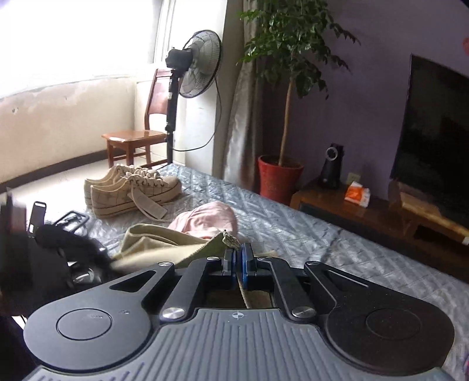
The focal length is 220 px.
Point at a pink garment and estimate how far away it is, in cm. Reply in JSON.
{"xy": [210, 219], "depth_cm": 41.6}
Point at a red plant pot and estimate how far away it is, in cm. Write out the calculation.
Position in the image: (277, 180)
Edges: (259, 171), (295, 184)
Size in the image = √((295 − 259)² + (184 − 171)²) = 38 px
True size ≈ 18.9 cm
Depth = focal length × true size ÷ size in the image = 220 × 18.9 ÷ 38 = 109.4 cm
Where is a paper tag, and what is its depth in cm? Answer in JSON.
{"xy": [145, 202], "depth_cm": 49.5}
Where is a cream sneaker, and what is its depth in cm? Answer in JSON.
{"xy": [113, 200], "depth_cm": 45.8}
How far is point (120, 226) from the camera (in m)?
0.441
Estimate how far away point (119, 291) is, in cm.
6.2
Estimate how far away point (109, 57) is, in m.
1.576
